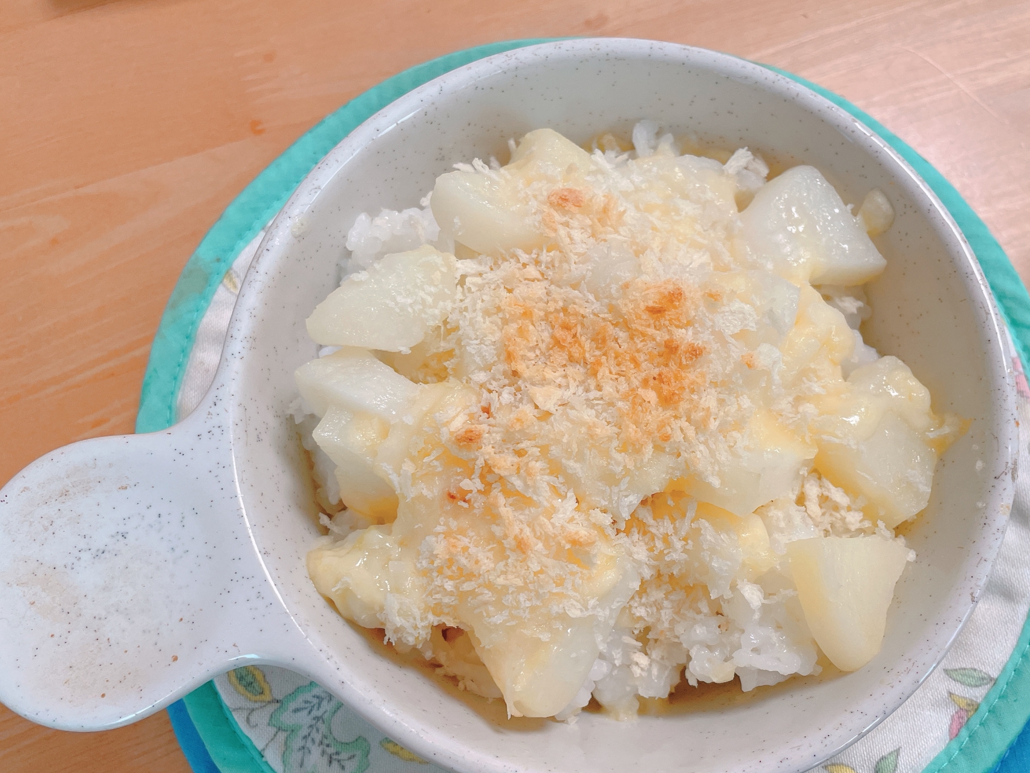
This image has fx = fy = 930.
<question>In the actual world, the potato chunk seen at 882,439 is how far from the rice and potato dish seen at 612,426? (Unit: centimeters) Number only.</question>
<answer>5.9</answer>
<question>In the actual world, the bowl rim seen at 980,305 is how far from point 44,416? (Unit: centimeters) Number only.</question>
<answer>23.1</answer>
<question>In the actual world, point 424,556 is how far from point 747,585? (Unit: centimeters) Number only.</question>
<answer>6.4</answer>
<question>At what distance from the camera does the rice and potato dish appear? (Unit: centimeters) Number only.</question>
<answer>17.8</answer>
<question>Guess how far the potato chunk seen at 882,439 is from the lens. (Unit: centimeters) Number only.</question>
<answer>19.4</answer>
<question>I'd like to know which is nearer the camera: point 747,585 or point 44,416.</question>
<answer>point 747,585</answer>
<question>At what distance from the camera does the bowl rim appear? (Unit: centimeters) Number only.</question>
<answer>19.1</answer>
